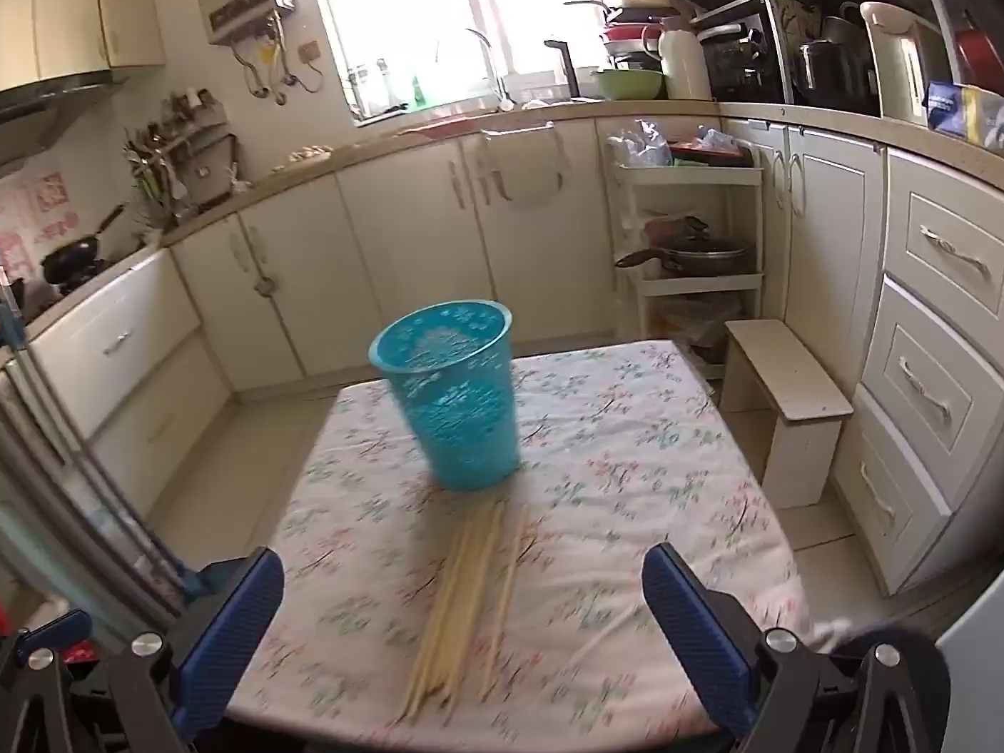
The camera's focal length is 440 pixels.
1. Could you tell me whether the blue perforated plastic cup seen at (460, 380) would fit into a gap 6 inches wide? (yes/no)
yes
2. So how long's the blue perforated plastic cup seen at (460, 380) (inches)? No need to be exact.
about 8 inches
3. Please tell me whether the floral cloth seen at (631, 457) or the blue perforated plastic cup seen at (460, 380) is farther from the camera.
the floral cloth
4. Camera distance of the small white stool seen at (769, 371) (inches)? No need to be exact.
about 28 inches
